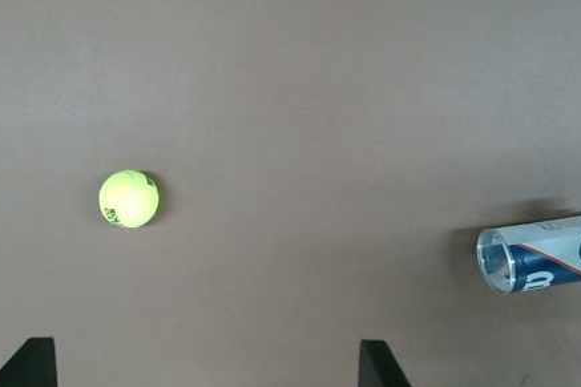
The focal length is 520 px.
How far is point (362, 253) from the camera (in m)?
0.64
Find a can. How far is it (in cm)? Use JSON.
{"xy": [547, 254], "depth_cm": 53.1}
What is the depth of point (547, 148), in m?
0.63
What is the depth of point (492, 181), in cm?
63.1
